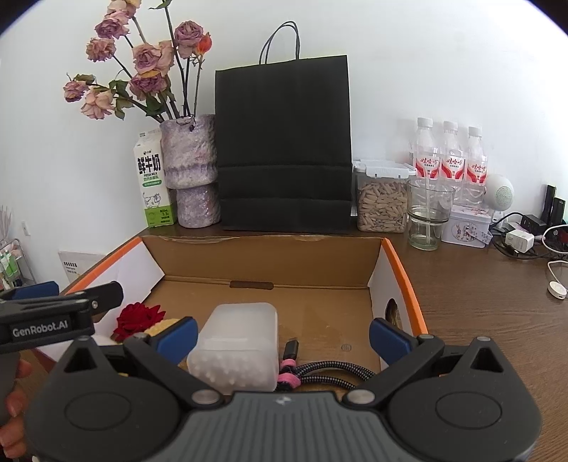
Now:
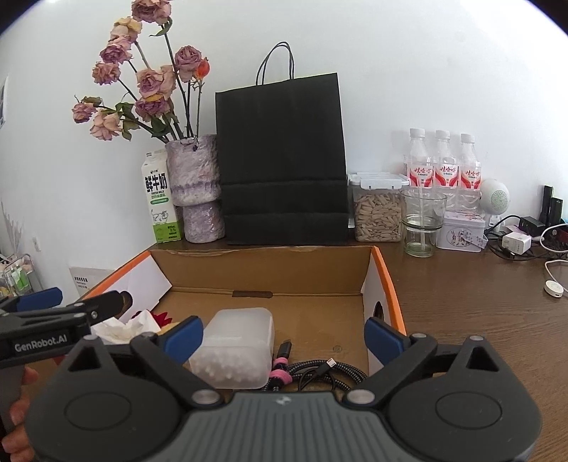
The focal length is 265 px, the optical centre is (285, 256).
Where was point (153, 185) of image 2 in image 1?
[146, 166]
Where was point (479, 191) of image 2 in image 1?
[484, 185]
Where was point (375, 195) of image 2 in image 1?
[381, 184]
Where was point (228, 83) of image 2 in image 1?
[228, 62]
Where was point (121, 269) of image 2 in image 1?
[111, 256]
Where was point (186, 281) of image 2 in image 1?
[180, 270]
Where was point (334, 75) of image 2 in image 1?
[344, 57]
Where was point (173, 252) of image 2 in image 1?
[166, 239]
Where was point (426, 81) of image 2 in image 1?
[435, 71]
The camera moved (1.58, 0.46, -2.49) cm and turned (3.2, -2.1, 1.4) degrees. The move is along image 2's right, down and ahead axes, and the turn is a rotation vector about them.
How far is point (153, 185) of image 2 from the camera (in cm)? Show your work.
Same point in image 1: (146, 166)
Lens distortion: too large to triangulate
Estimated depth ≈ 56.6 cm
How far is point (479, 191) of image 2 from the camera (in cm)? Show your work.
Same point in image 1: (484, 185)
Lens distortion: too large to triangulate
Estimated depth ≈ 44.9 cm
